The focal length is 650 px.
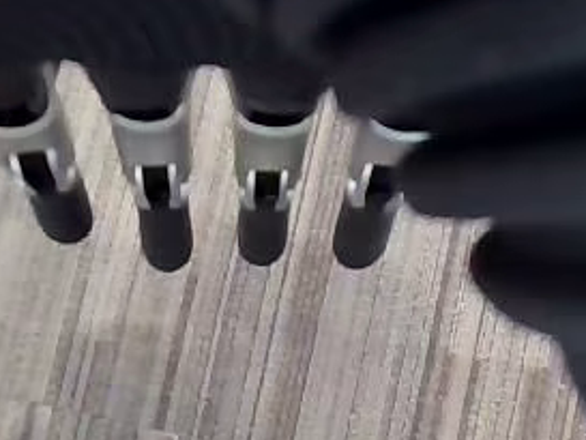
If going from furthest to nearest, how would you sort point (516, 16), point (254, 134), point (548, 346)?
point (548, 346) → point (254, 134) → point (516, 16)

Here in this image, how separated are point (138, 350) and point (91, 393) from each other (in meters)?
0.058

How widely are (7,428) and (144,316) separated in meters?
0.164

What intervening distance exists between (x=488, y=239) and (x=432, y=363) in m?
0.500

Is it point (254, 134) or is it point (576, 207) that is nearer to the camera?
point (576, 207)

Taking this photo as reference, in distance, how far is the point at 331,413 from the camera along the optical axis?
536mm

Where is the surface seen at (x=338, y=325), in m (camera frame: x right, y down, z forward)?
(0.039, 0.091, 0.560)

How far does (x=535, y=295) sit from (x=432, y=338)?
50.6 cm

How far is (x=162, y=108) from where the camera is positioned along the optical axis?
135mm

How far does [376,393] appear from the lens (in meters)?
0.539

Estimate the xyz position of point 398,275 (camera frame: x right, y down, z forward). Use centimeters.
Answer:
(9.0, 5.0, 57.1)

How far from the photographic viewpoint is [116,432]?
1.779ft

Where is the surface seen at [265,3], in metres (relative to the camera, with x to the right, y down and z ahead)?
(-0.003, -0.019, 0.063)

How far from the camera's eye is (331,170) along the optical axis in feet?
2.002

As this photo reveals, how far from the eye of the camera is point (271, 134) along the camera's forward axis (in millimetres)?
142

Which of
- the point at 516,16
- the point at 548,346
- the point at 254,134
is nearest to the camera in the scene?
the point at 516,16

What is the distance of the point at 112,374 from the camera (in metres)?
0.559

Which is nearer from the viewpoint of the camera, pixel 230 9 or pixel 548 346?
pixel 230 9

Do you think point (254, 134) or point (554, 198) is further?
point (254, 134)

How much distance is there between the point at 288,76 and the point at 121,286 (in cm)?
51.8

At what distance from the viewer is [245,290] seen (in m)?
0.575

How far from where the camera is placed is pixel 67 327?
1.893 feet
